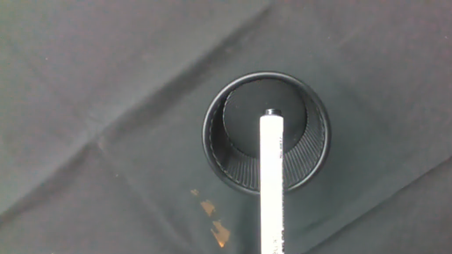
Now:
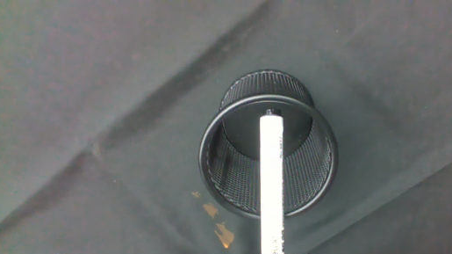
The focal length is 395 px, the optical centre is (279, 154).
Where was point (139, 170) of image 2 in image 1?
[140, 166]
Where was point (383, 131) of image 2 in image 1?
[373, 132]
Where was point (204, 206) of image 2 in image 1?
[202, 203]
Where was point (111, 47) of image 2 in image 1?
[123, 46]
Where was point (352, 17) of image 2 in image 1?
[343, 24]
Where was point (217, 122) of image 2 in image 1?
[220, 98]
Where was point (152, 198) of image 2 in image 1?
[151, 194]
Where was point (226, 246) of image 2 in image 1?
[222, 245]
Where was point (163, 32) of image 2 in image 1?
[172, 33]
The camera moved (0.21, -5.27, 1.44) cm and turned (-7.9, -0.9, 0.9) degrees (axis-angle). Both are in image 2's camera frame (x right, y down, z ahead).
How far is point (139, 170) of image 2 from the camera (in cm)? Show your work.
Match in image 1: (140, 166)
Lens distortion: small
Corrected for the turn = (140, 166) rotated by (7.9, 0.9, -0.9) degrees = (146, 114)
Shift in y = 114 - 170 = -56 px
Pixels from centre = 114 - 154 = -40 px
Depth = (focal length * move down - pixels from centre * move ahead) / shift = (395 * (-5.27) - (-40) * 1.44) / (-56) = (-2081.65 - (-57.6)) / (-56) = -2024.05 / (-56) = 36.1 cm
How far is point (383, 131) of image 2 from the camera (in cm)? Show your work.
Match in image 1: (373, 132)
Lens distortion: small
Corrected for the turn = (373, 132) rotated by (7.9, 0.9, -0.9) degrees = (381, 75)
Shift in y = 75 - 131 = -56 px
Pixels from centre = 75 - 154 = -79 px
Depth = (focal length * move down - pixels from centre * move ahead) / shift = (395 * (-5.27) - (-79) * 1.44) / (-56) = (-2081.65 - (-113.76)) / (-56) = -1967.89 / (-56) = 35.1 cm
